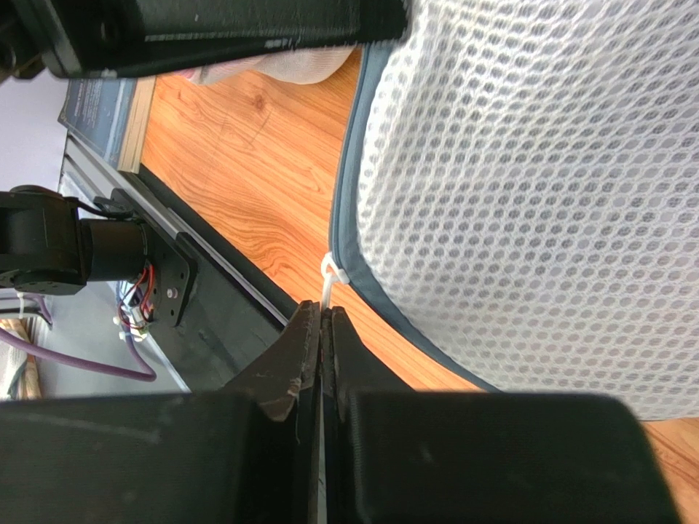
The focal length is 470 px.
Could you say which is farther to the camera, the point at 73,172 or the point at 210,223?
the point at 73,172

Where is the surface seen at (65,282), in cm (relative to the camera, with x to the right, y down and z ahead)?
(-24.9, 1.8, 39.6)

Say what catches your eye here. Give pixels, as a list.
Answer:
- mesh [587,185]

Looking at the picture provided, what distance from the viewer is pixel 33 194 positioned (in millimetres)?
386

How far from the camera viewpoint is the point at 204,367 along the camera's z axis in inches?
16.18

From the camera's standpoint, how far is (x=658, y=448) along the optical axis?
19.6 centimetres

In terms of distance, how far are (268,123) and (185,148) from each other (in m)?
0.13

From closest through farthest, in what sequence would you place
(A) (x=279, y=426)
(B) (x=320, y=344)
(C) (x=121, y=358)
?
(A) (x=279, y=426)
(B) (x=320, y=344)
(C) (x=121, y=358)

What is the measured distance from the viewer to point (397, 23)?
112mm

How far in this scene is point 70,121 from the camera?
604mm

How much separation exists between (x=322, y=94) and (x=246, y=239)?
13.1 centimetres

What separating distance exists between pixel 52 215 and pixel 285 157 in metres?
0.22

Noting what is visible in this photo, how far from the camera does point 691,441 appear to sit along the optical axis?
7.44 inches

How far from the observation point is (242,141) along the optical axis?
38.3 centimetres

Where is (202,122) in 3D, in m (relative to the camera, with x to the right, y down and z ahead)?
(-0.135, -0.128, 0.424)

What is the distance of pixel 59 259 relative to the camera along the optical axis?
386 millimetres

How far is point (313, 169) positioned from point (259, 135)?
7.1cm

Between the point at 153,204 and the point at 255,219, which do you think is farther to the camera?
the point at 153,204
